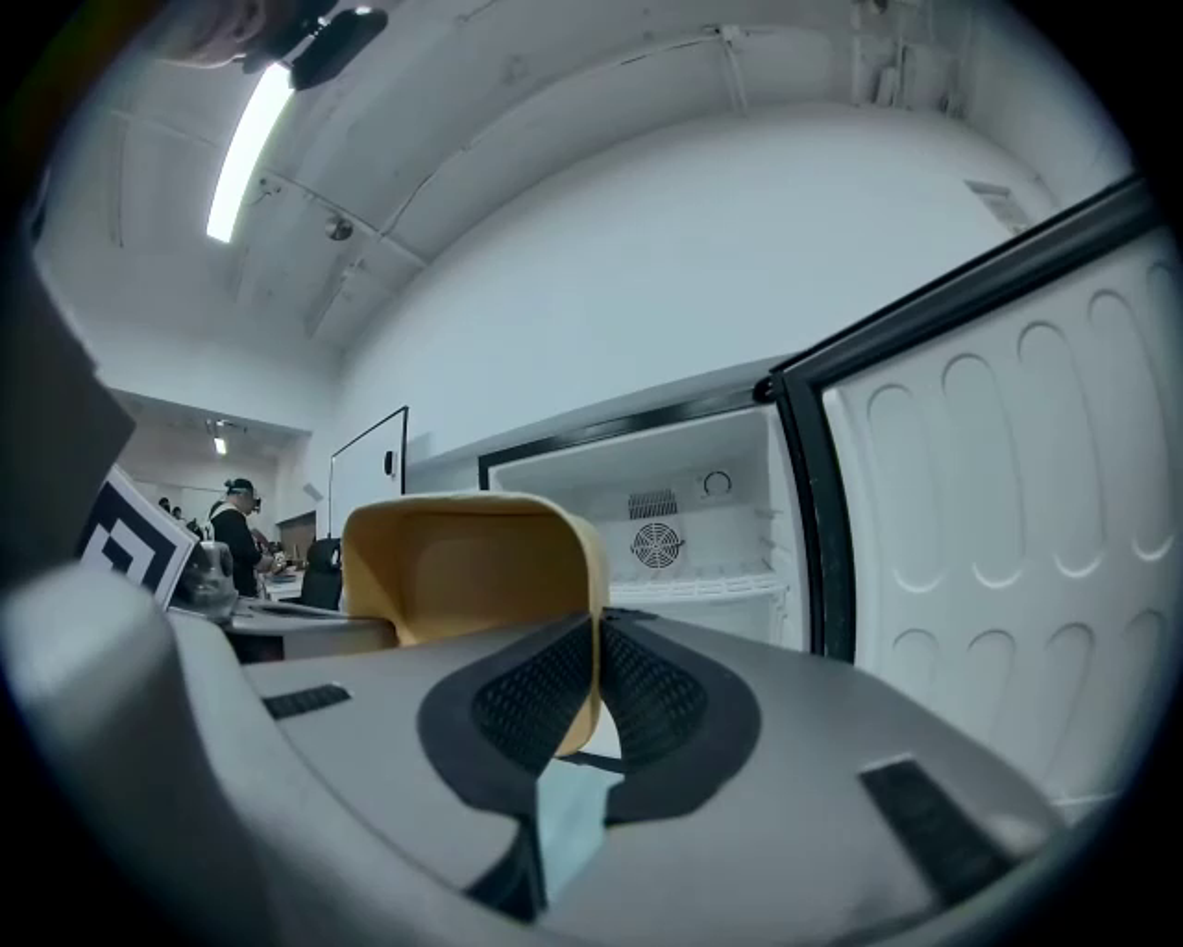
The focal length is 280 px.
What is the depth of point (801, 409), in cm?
20.1
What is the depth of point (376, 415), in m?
1.61
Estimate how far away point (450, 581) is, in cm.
15.3
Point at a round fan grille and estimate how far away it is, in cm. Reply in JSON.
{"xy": [655, 544], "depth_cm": 47.9}
